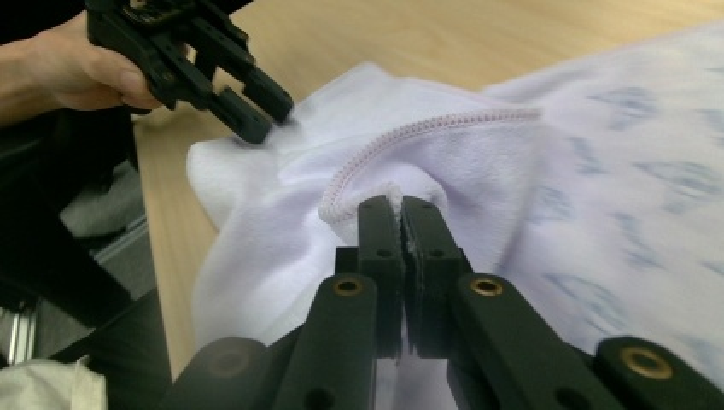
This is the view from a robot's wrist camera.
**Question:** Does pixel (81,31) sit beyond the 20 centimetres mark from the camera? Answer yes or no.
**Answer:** Yes

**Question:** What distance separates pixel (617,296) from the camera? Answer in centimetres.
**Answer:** 14.8 centimetres

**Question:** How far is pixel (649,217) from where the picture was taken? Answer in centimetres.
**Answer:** 15.7 centimetres

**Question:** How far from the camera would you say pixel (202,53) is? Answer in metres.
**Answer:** 0.270 metres

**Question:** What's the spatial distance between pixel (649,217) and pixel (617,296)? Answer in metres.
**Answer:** 0.039 metres

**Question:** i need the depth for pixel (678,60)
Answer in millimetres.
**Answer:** 202 millimetres

